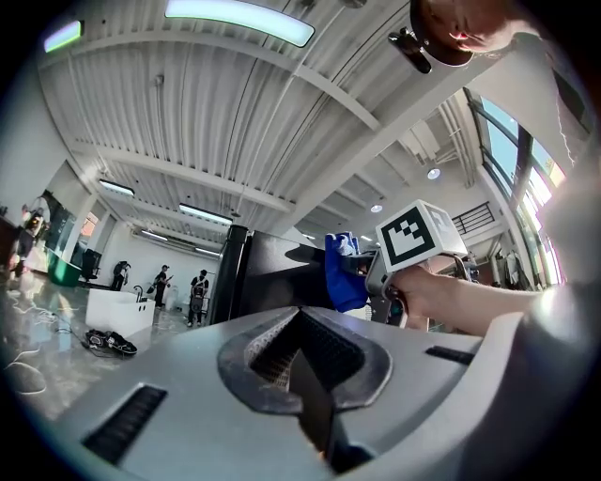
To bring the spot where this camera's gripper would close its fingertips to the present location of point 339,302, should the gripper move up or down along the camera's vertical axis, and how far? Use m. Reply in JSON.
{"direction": "down", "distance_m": 0.057}

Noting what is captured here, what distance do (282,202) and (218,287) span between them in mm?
2605

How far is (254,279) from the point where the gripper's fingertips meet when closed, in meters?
0.117

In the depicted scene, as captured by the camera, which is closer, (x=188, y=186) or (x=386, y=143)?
(x=386, y=143)

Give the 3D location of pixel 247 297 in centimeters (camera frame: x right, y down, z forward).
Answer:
(-7.2, 8.4, 18.6)

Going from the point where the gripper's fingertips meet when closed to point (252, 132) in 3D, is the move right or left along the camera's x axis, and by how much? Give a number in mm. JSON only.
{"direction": "left", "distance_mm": 588}

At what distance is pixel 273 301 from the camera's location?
0.665ft

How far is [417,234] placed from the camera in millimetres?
120

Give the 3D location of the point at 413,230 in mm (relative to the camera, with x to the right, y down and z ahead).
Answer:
(120, -8, 124)

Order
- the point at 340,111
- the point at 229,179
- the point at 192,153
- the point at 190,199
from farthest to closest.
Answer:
the point at 190,199
the point at 229,179
the point at 192,153
the point at 340,111

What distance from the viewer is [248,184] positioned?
7.702ft

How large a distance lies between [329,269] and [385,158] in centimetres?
377.7

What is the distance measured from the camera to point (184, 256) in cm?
386.0

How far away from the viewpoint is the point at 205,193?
253.3cm

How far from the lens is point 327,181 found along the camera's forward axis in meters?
1.899

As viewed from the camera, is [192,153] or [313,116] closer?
[313,116]

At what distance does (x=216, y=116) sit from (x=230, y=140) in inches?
14.66

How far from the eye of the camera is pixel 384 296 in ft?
0.482

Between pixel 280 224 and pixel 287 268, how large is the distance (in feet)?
10.238

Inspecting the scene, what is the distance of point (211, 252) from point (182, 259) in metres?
1.005

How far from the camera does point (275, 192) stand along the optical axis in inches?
99.14

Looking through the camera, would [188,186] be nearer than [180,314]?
Yes

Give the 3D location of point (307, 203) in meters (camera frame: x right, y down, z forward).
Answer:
(0.152, -0.590, 2.348)

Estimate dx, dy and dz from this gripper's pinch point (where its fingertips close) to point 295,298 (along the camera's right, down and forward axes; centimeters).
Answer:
(-1.3, 4.5, 11.2)

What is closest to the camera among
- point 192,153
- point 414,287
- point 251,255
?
point 414,287

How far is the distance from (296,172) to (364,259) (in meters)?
2.171

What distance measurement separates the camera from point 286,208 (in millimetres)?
2688
